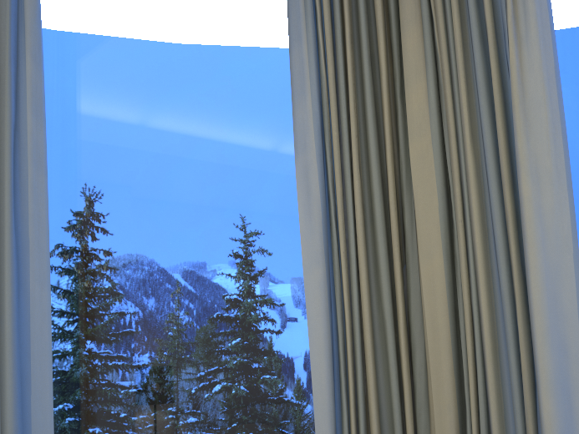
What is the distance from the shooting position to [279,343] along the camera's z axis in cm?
162

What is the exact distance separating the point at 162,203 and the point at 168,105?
0.23 m

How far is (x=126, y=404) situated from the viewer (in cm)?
164

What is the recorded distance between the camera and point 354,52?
5.32 feet

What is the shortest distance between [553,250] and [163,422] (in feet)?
2.98

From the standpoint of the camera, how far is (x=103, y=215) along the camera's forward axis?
173 centimetres

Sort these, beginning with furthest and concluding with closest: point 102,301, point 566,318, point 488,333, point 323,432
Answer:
point 102,301 > point 323,432 > point 488,333 > point 566,318

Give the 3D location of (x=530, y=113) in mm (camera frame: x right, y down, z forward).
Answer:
(431, -186, 1310)

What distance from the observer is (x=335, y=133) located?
1577 mm

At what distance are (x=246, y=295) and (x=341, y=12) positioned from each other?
650 millimetres

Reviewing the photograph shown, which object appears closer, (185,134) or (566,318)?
(566,318)

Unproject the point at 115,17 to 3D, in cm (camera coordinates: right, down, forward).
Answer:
(-41, -47, 181)

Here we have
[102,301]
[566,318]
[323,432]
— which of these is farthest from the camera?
[102,301]

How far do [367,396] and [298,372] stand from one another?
182mm

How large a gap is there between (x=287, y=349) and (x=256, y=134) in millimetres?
495

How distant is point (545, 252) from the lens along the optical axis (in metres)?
1.25

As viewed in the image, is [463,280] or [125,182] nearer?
[463,280]

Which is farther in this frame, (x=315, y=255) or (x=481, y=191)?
(x=315, y=255)

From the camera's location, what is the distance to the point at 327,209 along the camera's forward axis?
159 centimetres

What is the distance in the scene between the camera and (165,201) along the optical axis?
5.62 ft

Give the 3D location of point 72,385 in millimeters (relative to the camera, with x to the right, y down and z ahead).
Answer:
(-484, 376, 1662)

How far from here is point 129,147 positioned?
1.75 m

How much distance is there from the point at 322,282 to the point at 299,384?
26 centimetres
